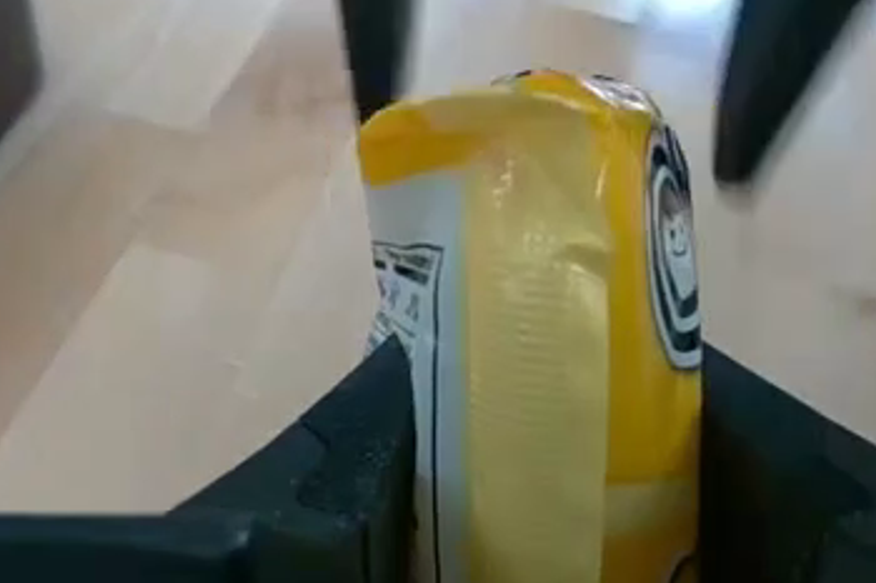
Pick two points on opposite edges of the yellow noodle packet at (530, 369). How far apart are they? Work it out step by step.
True size ≈ 2.9 cm
Edge pixels: (411, 382), (699, 351)
Size in pixels = √((699 - 411)² + (382 - 351)²) = 290 px
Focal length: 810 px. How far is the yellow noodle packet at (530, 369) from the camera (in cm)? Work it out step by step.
Depth = focal length · true size / size in pixels = 810 · 2.9 / 290 = 8.1 cm
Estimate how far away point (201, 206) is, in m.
0.26
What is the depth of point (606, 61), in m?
0.33
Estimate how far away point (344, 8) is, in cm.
11.4
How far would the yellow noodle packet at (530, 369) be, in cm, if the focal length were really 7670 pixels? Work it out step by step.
Depth = focal length · true size / size in pixels = 7670 · 2.9 / 290 = 76.7 cm
